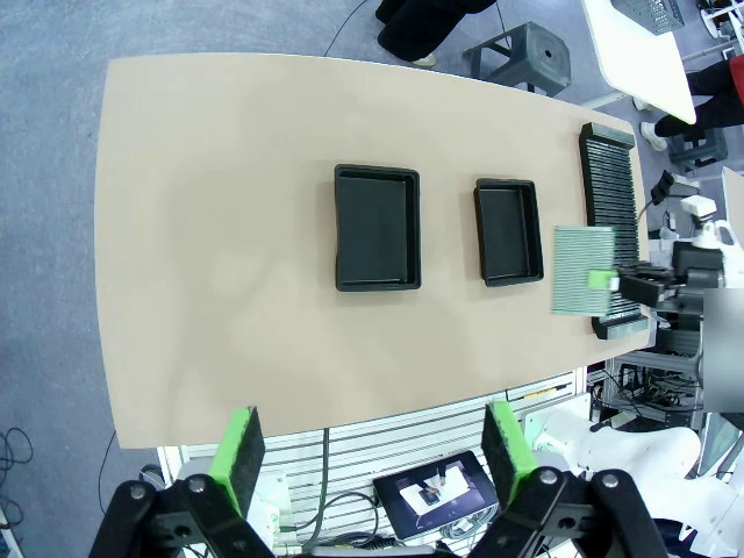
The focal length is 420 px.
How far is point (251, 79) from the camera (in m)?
0.578
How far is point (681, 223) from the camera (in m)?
2.402
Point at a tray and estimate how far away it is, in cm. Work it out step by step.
Pixel: (378, 256)
Edge pixels: (338, 228), (419, 227)
Span in the image = √((419 - 338)² + (228 - 227)²) = 81 px
Real span ≈ 12.9 cm
Distance = focal length × real span / span in the image = 420 × 12.9 / 81 = 66.9 cm
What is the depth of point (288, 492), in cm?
75.2
